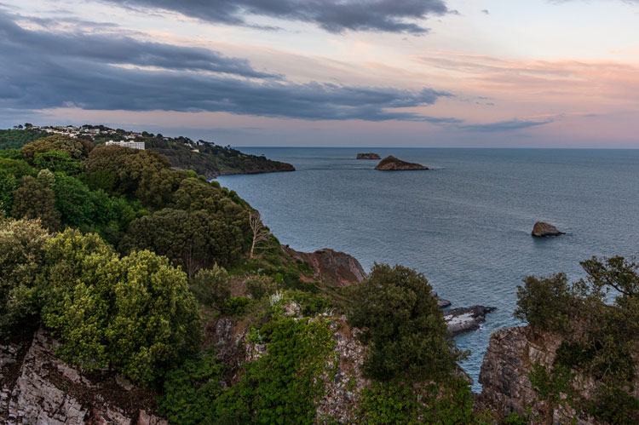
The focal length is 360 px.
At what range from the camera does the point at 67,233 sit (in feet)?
77.5

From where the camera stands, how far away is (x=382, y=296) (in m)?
19.8

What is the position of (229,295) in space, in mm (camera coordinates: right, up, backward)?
(-6848, -6361, -27656)

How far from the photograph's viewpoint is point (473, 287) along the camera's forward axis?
194 feet

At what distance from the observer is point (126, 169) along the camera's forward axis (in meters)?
61.0

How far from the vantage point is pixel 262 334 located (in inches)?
872

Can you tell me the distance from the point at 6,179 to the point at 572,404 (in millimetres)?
52222

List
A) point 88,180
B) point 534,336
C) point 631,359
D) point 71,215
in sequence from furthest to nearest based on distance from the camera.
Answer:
point 88,180, point 71,215, point 534,336, point 631,359

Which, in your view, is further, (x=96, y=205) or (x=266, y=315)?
(x=96, y=205)

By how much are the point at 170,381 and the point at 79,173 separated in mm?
53955

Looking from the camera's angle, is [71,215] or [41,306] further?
[71,215]

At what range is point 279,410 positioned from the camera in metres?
19.2

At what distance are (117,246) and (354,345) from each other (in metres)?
34.0

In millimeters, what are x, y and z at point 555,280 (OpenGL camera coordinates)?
(13290, -3831, -20406)

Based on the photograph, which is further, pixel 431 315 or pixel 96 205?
pixel 96 205

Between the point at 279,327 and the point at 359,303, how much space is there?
17.4 feet

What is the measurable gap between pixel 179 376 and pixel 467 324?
129ft

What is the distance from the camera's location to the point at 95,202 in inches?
1821

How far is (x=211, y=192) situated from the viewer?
5766cm

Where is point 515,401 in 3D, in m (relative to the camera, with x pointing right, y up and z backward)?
(10.45, -10.06, -19.31)

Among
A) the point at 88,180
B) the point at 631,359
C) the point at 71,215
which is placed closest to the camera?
the point at 631,359

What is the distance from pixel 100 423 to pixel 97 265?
27.8 ft

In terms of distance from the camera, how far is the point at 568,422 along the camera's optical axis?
17.3 metres
